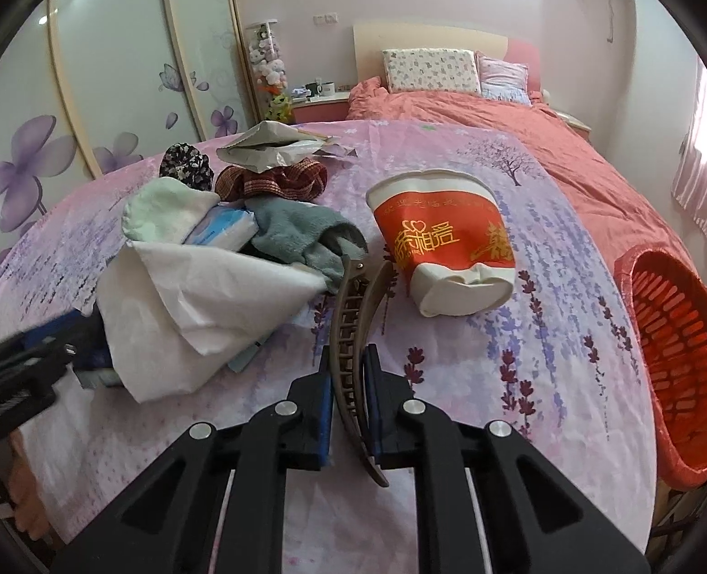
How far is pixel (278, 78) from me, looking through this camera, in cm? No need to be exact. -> 164 centimeters
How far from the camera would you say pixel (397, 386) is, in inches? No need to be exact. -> 4 inches
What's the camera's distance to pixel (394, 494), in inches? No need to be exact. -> 4 inches
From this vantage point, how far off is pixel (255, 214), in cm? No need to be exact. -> 19 centimeters
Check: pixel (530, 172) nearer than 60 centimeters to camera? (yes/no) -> yes
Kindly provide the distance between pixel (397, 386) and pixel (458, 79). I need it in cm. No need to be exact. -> 215 centimeters
